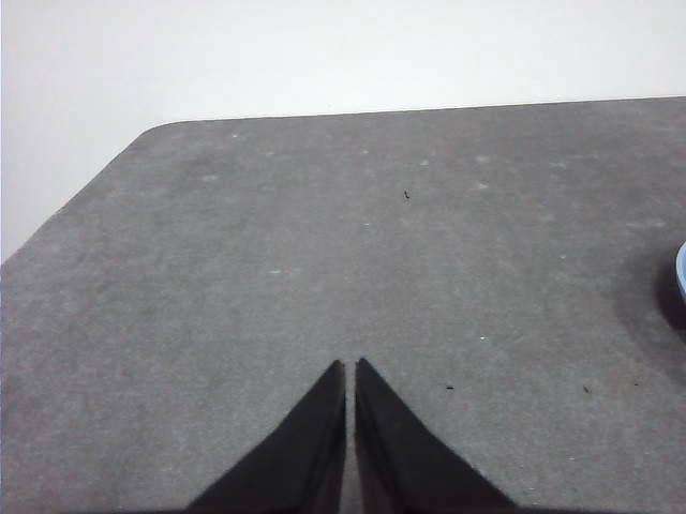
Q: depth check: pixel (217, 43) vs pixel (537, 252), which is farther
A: pixel (217, 43)
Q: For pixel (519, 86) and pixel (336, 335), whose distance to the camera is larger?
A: pixel (519, 86)
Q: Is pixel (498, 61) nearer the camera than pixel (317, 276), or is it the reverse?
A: pixel (317, 276)
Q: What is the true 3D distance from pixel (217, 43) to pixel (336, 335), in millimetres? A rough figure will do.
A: 508mm
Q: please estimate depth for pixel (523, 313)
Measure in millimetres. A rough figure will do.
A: 320mm
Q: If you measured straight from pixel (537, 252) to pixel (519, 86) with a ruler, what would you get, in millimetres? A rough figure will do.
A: 401mm
